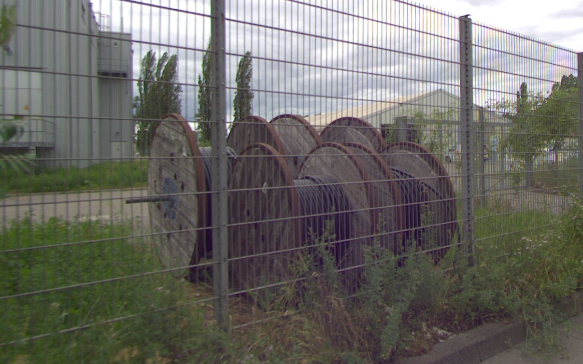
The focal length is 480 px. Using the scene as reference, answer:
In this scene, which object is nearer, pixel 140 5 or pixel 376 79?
pixel 140 5

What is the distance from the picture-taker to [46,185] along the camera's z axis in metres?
20.4

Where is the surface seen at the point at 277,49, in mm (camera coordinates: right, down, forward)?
(-85, -813, 3045)

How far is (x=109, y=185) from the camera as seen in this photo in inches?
101

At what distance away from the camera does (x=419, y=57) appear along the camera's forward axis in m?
3.90

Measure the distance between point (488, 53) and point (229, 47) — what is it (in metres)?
2.68

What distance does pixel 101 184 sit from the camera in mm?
2545

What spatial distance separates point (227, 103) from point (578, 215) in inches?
177

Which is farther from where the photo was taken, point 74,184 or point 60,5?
point 74,184

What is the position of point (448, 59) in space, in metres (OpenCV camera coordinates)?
(1.40, -1.05, 4.08)

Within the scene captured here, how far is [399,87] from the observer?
12.5 feet

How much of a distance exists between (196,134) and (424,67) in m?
2.38

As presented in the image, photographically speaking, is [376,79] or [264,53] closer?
[264,53]

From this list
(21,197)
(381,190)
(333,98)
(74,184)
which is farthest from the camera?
(74,184)

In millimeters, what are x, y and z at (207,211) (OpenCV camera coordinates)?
(-834, 277, 5057)

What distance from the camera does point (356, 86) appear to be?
3.46 m

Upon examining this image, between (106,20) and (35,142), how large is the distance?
72.5 feet

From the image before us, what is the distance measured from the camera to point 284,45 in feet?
10.1

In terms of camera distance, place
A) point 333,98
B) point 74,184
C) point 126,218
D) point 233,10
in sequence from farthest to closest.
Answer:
point 74,184
point 126,218
point 333,98
point 233,10

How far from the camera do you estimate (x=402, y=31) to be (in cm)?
369

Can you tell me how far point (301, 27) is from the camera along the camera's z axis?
10.4 ft

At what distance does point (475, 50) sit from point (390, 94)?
1295mm

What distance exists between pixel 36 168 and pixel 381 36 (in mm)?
23785
